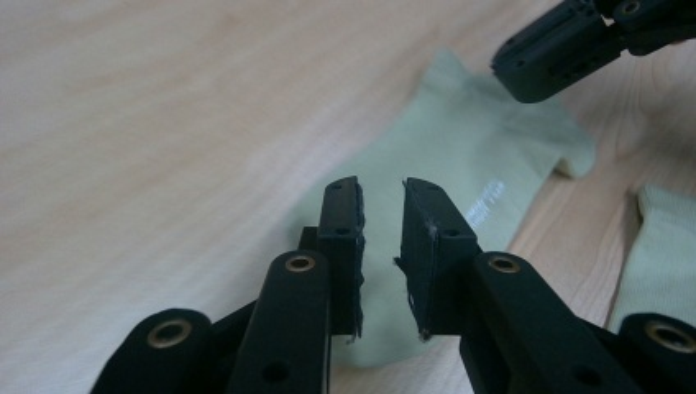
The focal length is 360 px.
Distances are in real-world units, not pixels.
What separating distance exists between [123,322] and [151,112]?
0.102m

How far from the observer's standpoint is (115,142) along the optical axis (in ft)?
0.538

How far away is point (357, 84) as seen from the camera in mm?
198

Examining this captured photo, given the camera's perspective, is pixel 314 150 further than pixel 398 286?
Yes

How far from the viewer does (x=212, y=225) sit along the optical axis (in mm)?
146

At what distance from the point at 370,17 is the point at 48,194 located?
20.2cm

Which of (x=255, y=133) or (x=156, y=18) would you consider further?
(x=156, y=18)

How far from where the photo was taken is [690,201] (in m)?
0.163

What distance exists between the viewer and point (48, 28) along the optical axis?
0.663ft

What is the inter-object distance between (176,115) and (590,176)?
209 mm

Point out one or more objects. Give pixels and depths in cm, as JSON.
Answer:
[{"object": "sock", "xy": [476, 148], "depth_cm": 18.1}]

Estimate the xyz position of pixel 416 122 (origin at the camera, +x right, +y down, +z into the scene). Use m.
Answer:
(0.036, -0.039, 0.187)

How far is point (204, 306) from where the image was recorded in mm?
129

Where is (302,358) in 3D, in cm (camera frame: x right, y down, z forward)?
(-0.6, 2.3, 5.0)

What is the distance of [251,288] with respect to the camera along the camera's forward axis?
0.134 metres

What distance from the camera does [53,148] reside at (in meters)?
0.159

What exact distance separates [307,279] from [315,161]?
0.106m

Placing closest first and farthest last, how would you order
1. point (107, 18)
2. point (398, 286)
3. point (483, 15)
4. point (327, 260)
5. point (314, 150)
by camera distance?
point (327, 260), point (398, 286), point (314, 150), point (107, 18), point (483, 15)
